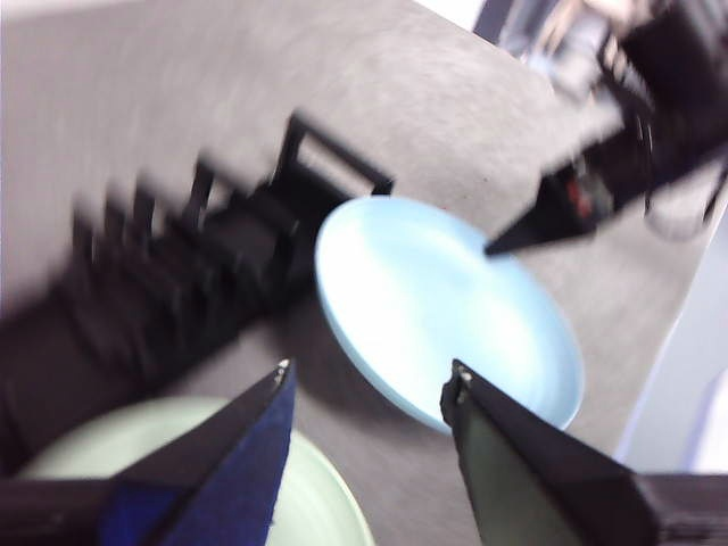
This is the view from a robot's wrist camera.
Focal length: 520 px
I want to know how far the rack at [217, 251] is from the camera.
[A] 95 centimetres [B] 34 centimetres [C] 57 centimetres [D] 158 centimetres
[B]
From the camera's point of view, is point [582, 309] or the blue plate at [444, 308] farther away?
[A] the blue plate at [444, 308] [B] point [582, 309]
[B]
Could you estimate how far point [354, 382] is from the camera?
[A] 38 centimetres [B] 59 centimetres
[A]
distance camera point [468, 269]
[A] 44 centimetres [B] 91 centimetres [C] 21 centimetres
[A]
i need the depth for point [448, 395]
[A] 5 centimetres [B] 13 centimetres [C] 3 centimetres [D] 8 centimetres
[B]
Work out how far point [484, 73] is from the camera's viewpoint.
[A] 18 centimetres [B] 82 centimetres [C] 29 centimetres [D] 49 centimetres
[B]
